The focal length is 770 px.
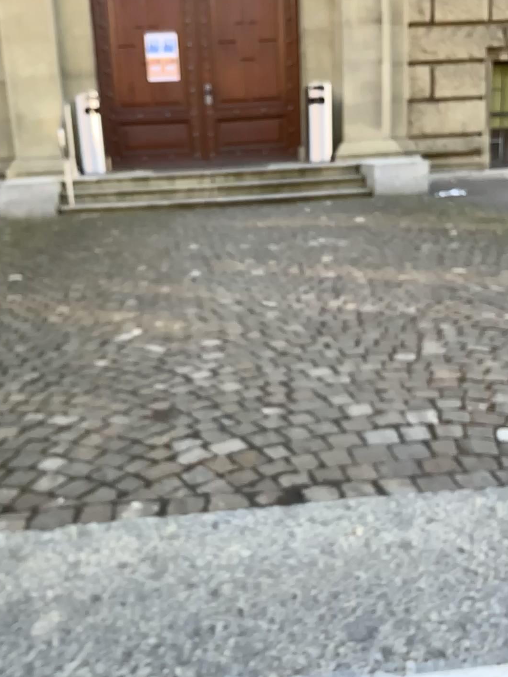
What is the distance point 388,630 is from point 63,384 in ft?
5.98

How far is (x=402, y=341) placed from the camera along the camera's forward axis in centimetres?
318

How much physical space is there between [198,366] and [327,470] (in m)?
1.07

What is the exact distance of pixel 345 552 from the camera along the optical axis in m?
1.61

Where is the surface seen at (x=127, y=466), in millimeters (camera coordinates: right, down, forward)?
(-345, 350, 2088)

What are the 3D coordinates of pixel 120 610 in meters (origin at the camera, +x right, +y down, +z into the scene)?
(-0.25, 0.51, 1.44)

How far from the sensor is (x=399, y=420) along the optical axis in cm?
233

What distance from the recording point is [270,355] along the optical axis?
3077 mm

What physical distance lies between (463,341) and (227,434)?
4.21 feet

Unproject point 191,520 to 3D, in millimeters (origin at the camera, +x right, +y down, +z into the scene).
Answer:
(-145, 424, 1782)

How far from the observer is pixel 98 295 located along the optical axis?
4388 mm

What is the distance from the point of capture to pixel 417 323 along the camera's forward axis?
11.3 feet

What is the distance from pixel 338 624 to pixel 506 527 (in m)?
0.50

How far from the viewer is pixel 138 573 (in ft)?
5.11

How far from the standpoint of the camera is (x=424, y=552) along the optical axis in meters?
1.59

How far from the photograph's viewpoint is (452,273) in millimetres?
4470
